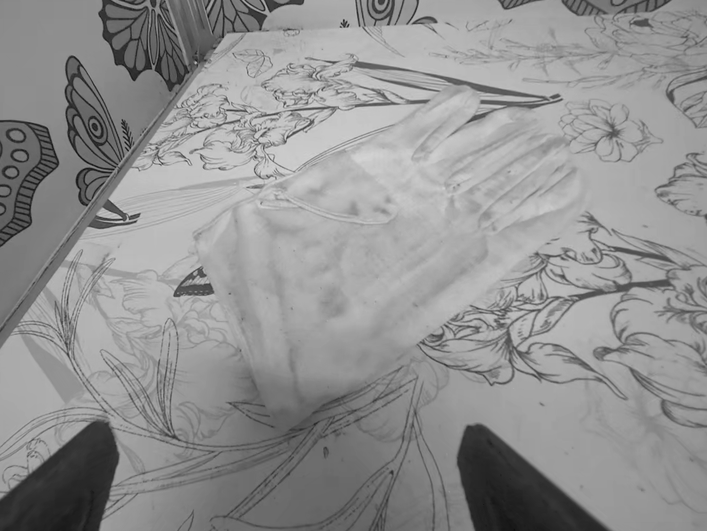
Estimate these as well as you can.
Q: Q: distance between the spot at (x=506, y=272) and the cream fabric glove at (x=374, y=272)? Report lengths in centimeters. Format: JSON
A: {"answer_cm": 6.9}
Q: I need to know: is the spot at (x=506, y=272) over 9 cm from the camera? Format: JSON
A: {"answer": true}
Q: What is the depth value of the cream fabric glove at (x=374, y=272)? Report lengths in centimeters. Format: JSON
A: {"answer_cm": 20.6}
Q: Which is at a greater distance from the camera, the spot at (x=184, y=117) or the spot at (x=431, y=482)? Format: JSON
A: {"answer": "spot at (x=184, y=117)"}
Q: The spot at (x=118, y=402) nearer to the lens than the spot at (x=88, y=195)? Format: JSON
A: {"answer": true}
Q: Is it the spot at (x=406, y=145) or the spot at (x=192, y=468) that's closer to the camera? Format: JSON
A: {"answer": "spot at (x=192, y=468)"}
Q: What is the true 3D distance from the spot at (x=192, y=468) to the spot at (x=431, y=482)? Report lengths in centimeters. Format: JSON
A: {"answer_cm": 10.4}
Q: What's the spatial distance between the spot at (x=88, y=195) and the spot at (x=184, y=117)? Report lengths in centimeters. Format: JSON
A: {"answer_cm": 12.4}
